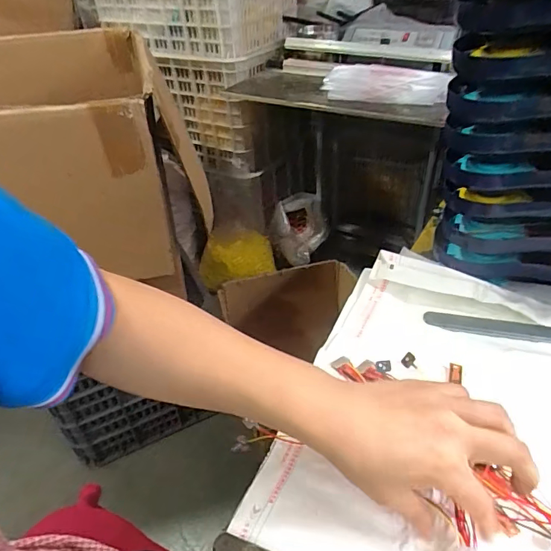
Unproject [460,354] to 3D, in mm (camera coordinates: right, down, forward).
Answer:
(195, 84, 460)

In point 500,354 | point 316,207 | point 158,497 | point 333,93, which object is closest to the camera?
point 500,354

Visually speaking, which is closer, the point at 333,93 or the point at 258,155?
the point at 333,93

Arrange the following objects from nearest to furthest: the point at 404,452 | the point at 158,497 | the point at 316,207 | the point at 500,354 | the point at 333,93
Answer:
the point at 404,452
the point at 500,354
the point at 158,497
the point at 333,93
the point at 316,207

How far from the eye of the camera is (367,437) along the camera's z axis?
0.271 m

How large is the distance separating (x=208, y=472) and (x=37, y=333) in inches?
42.31

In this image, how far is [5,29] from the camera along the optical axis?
124.7cm

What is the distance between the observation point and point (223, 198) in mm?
1829

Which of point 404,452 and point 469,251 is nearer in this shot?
point 404,452

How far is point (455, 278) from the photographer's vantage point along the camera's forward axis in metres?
0.479

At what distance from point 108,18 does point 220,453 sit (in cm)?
137.3

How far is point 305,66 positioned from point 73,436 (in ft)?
4.155

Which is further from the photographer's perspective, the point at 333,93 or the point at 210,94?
the point at 210,94

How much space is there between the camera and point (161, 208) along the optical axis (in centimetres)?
78.7

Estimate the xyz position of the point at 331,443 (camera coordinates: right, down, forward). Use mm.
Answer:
(35, 106, 274)

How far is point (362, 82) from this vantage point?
125.1 centimetres

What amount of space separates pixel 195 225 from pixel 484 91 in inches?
53.96

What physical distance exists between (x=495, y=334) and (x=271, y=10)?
5.034 ft

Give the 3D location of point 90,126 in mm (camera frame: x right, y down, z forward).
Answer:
(-284, -229, 669)

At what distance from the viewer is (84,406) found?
3.304ft

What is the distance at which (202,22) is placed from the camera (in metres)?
1.283

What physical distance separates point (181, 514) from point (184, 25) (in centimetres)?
135.9

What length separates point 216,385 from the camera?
29.0 centimetres
